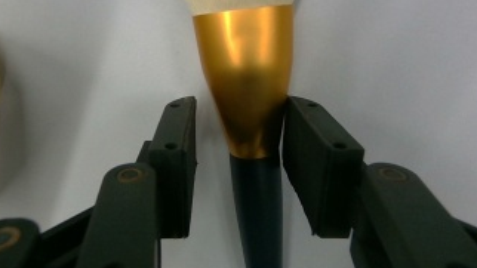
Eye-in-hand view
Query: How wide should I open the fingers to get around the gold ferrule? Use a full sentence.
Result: The physical width of the gold ferrule comes out to 2.2 cm.
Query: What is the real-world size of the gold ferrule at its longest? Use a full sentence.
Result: In the real world, the longest dimension of the gold ferrule is about 4.2 cm.
